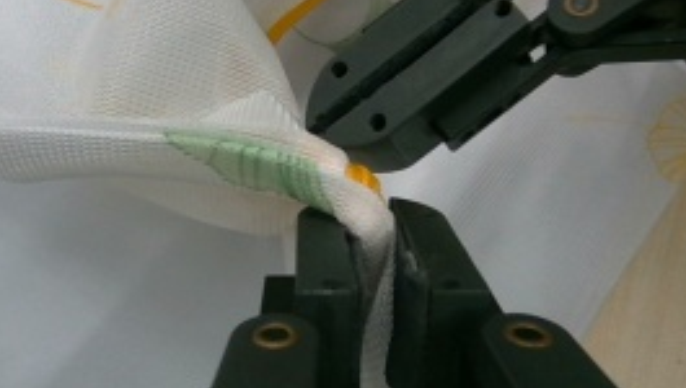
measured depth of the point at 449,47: 9.9 cm
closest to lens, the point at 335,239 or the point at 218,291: the point at 335,239
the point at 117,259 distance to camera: 15.9 cm
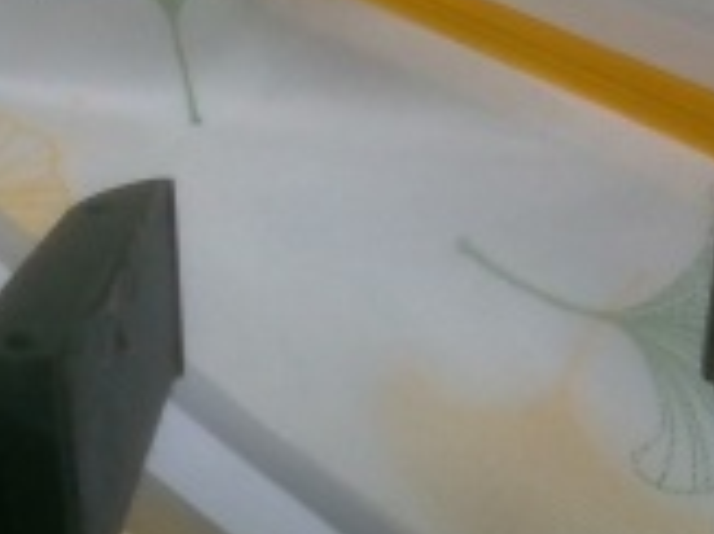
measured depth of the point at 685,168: 18.1 cm
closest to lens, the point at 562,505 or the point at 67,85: the point at 562,505
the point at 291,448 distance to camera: 16.0 cm
